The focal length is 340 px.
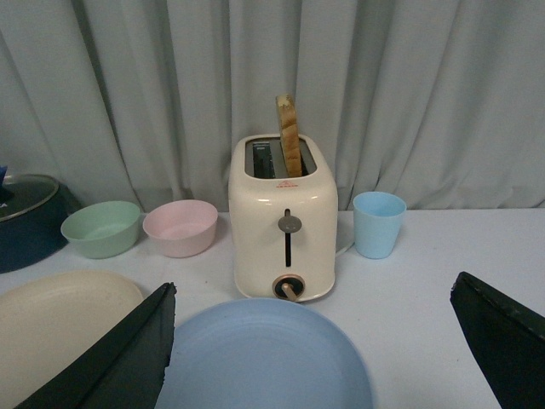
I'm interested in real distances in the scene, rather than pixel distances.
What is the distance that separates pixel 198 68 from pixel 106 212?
0.30m

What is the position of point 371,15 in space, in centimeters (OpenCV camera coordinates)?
(13.4, -26.2, 45.8)

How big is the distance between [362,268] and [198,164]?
1.002ft

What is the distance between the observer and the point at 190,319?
15.00 inches

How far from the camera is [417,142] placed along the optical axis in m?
0.55

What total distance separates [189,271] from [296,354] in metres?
0.21

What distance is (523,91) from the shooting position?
1.629ft

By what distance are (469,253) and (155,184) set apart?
20.90 inches

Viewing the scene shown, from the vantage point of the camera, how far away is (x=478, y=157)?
22.10 inches

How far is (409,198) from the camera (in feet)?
2.03

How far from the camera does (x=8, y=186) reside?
55.8 cm

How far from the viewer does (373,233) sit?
0.49 metres

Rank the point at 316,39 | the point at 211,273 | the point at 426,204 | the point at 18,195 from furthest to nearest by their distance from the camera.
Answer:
the point at 426,204 > the point at 18,195 > the point at 211,273 > the point at 316,39

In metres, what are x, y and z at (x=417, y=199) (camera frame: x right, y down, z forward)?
(0.267, -0.016, 0.624)

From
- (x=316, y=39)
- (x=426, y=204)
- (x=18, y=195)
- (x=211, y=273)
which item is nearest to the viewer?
(x=316, y=39)

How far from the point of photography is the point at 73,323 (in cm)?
41.2

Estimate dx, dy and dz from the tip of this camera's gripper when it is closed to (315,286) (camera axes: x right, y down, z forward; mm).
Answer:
(44, 73, 314)

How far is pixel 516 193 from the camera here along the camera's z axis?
0.61 m

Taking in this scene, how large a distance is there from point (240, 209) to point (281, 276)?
95 mm

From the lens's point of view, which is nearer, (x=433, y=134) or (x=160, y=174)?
(x=433, y=134)

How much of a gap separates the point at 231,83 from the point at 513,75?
1.332 ft

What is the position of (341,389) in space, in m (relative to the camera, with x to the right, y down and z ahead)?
(0.066, 0.175, 0.325)

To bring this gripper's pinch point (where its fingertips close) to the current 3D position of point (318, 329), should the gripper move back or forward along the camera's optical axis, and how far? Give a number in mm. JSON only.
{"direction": "forward", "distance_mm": 277}

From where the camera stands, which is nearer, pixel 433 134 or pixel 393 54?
pixel 393 54

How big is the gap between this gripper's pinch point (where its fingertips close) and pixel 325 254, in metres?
0.30

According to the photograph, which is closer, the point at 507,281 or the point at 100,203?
the point at 507,281

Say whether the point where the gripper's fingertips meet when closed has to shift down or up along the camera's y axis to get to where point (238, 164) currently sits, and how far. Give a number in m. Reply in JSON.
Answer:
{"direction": "up", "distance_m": 0.078}
